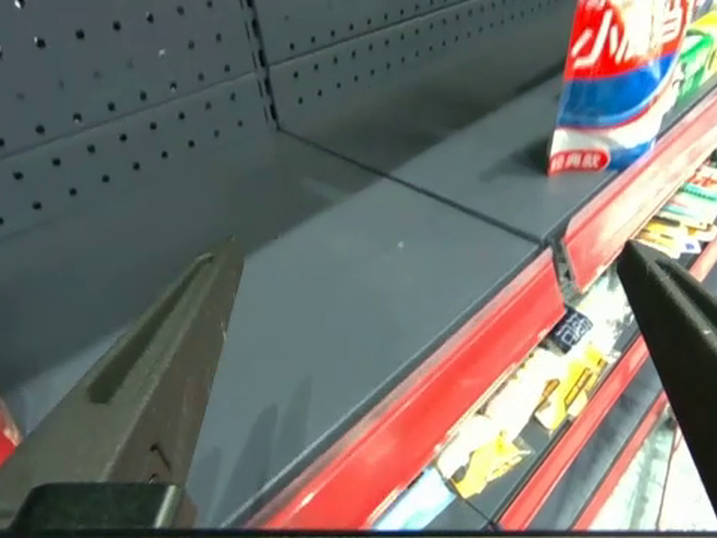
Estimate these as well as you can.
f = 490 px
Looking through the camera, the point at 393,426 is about 9.7 inches away.
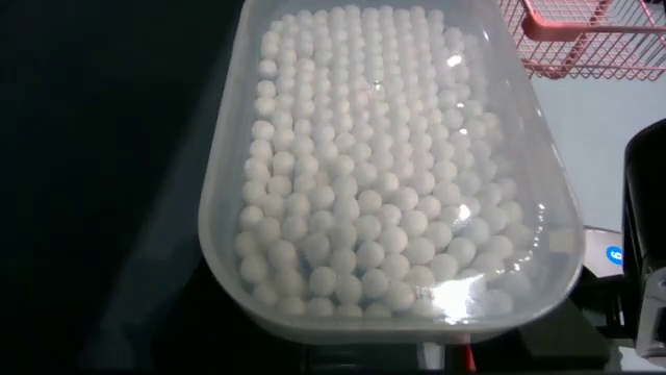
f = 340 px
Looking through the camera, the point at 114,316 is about 5.6 inches away.
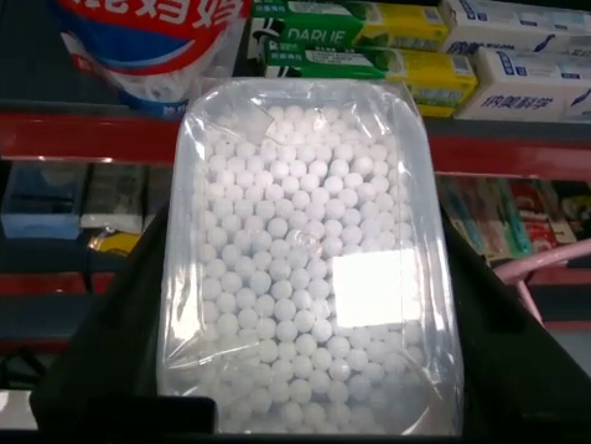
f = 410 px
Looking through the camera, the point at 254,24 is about 13.4 inches away.
